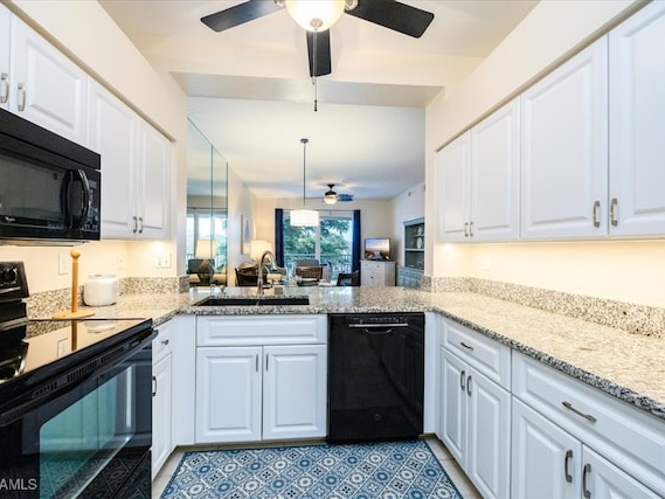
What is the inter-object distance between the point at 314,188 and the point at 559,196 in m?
6.09

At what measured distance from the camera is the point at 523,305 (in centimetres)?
212

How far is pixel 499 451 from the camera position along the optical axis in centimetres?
144

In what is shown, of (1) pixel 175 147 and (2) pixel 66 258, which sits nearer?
(2) pixel 66 258

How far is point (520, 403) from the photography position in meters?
1.32

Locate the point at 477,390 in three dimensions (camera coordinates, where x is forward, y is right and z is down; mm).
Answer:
(1641, 688, 671)

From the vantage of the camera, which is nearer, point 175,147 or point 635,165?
point 635,165

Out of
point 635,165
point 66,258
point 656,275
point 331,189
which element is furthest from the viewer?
point 331,189

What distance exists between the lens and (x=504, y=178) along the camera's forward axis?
187 centimetres

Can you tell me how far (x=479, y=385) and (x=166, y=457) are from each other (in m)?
1.68

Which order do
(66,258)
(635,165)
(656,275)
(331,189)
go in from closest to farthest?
(635,165) → (656,275) → (66,258) → (331,189)

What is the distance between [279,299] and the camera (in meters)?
2.48

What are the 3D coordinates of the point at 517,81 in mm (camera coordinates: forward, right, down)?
(1744, 931, -851)

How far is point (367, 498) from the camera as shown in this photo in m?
1.68

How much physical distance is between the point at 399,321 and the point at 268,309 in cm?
79

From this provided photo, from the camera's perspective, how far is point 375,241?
850 centimetres

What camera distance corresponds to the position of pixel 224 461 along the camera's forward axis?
196cm

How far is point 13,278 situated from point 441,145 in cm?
263

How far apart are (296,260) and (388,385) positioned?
6.78 metres

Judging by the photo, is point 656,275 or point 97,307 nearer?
point 656,275

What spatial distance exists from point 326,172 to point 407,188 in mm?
2246

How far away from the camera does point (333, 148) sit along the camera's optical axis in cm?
458

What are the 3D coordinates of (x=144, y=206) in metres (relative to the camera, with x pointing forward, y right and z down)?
(2.03, -1.12, -0.26)
